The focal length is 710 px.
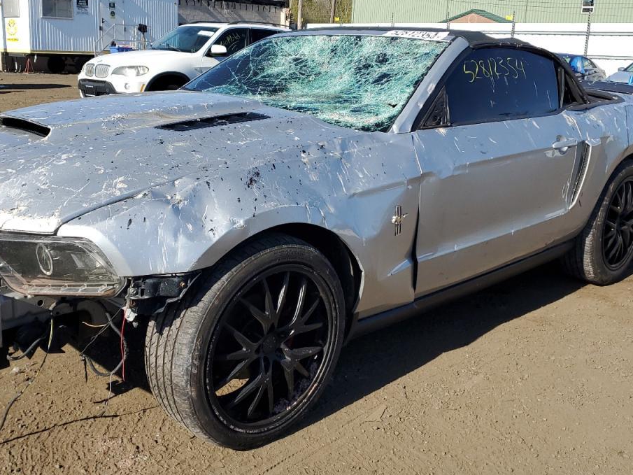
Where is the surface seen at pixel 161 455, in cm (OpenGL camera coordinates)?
(-60, -85, -275)

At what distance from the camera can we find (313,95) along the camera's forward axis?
3.65 m

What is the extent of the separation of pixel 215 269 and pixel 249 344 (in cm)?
36

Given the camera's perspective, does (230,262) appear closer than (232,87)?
Yes

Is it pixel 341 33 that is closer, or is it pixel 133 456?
pixel 133 456

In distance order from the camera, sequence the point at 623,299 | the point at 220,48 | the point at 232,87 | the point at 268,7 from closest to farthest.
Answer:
the point at 232,87 → the point at 623,299 → the point at 220,48 → the point at 268,7

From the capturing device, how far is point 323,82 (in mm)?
3750

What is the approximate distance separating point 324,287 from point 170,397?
74cm

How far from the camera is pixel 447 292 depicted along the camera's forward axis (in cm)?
357

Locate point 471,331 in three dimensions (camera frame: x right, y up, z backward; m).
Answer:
(0.88, -0.54, -4.13)

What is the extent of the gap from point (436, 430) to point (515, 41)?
2.35m

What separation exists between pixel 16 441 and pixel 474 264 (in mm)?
2271

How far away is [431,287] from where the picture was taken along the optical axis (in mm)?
3430

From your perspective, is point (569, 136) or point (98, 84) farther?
point (98, 84)

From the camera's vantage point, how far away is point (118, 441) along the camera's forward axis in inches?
111

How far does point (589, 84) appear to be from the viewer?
6.28 metres

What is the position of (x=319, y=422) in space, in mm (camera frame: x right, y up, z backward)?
(10, -796, -3083)

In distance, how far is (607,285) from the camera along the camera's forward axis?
16.4 ft

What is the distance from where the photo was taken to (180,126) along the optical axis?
10.1 ft

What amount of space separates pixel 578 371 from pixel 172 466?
7.09ft

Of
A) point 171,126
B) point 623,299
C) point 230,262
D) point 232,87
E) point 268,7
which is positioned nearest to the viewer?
point 230,262

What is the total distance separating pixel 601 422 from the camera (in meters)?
3.26

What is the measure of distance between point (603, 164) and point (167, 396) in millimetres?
3236
